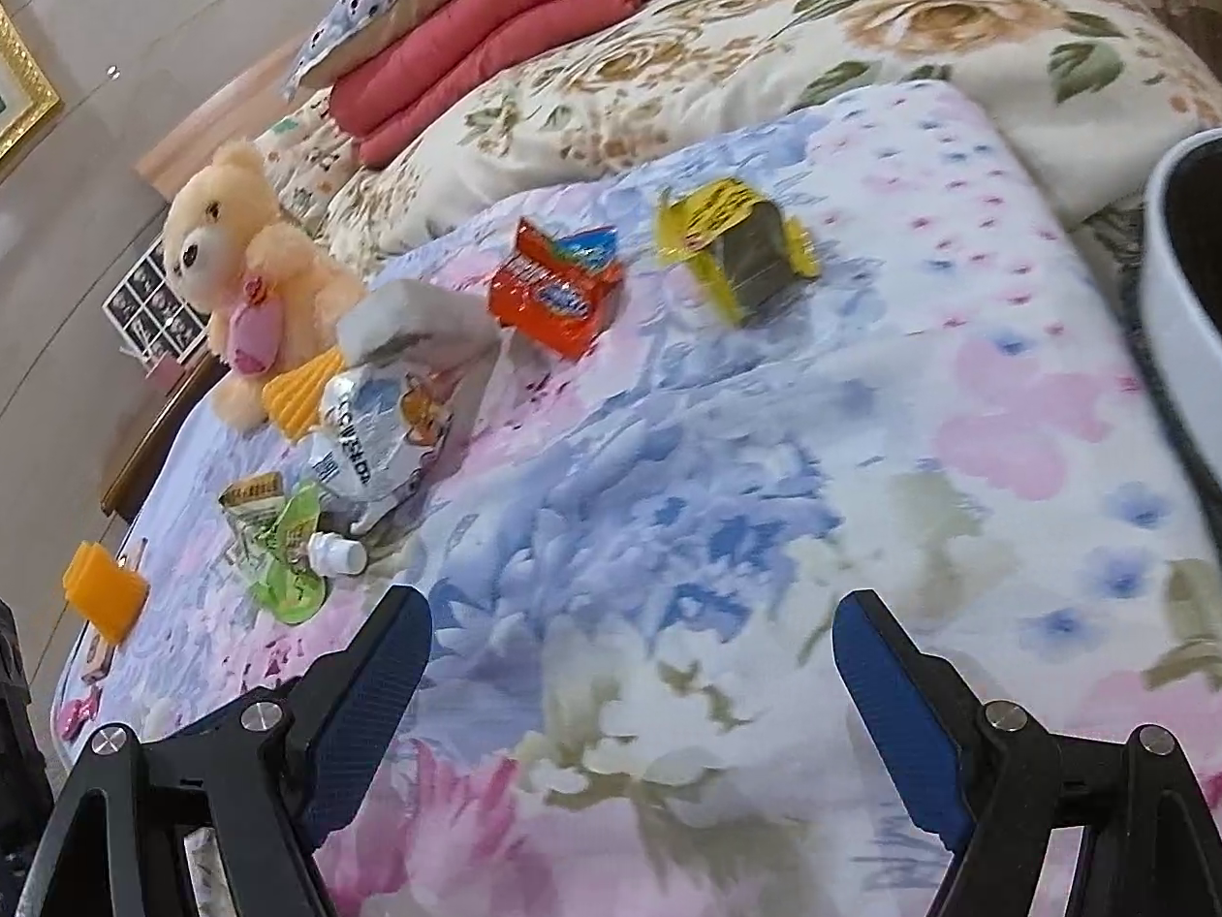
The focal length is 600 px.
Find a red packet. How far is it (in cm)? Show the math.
Position in the image: (558, 285)
Edge pixels: (510, 255), (615, 307)
Span in the image = sqrt((615 - 510)**2 + (307 - 255)**2) = 117 px
Real span ~ 5.6 cm
Distance = focal length * real span / span in the image = 600 * 5.6 / 117 = 28.7 cm
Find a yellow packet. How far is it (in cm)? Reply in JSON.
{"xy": [736, 244], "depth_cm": 20.2}
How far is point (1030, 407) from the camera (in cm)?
14.1
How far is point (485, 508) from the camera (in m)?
0.227
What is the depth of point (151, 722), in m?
0.253
